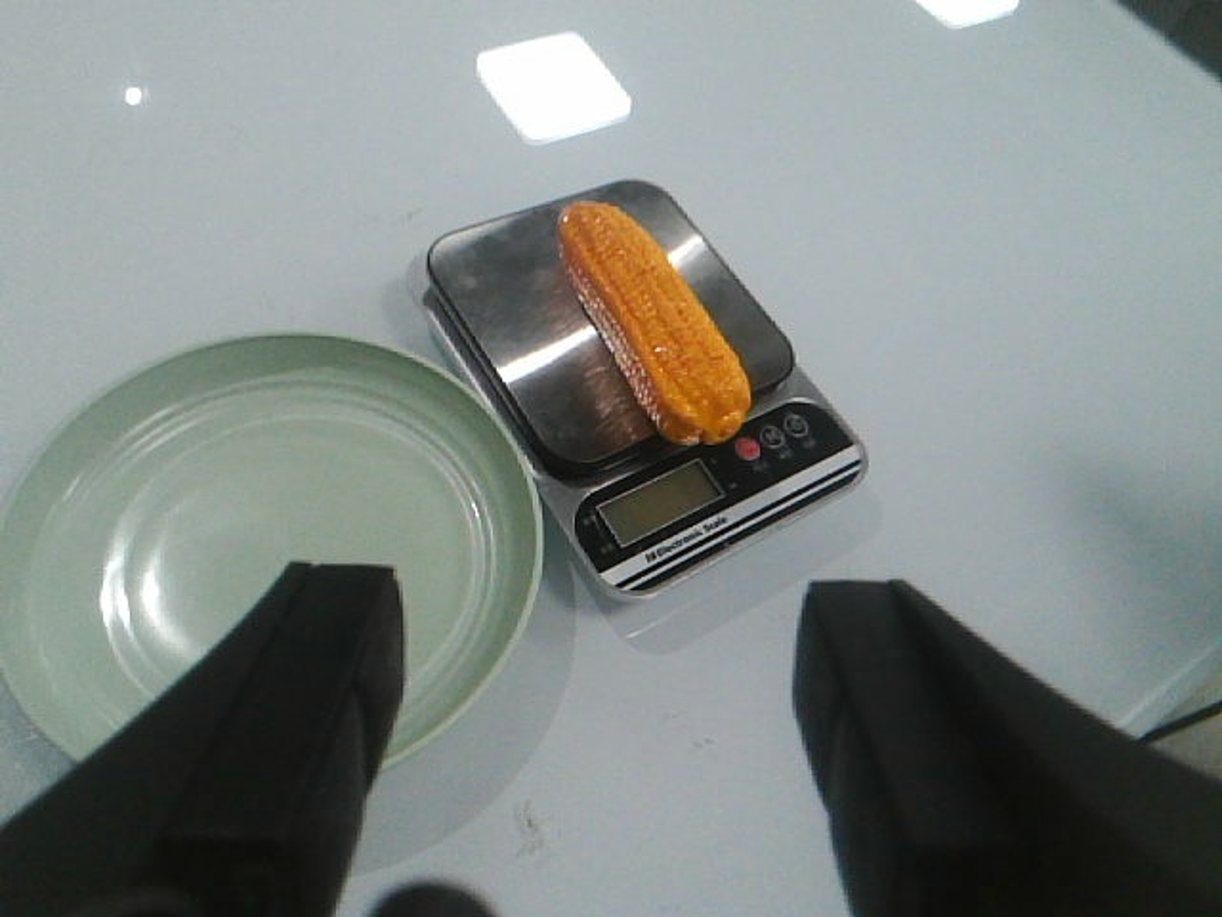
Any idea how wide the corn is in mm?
approx. 42mm
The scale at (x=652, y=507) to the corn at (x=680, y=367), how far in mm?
approx. 62mm
